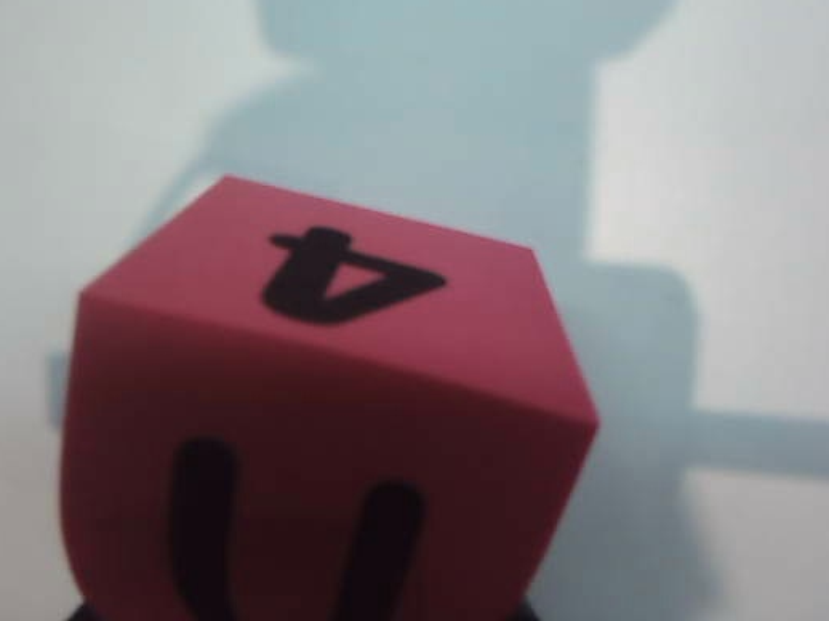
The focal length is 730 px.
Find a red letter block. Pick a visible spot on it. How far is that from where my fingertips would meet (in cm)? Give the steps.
Where the fingertips would meet: at (318, 518), depth ≈ 9.6 cm
Red letter block: at (330, 420), depth ≈ 6.7 cm
Forward = object depth - fingertip depth = 6.7 - 9.6 = -2.9 cm
Right of the fingertips ≈ 0.4 cm
Down from the fingertips ≈ -2.0 cm
Straight-line distance = √(forward² + right² + down²) = √((-2.9)² + 0.4² + (-2.0)²) = 3.5 cm
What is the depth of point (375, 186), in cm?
15.6
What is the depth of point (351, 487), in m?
0.07
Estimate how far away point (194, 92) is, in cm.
16.1
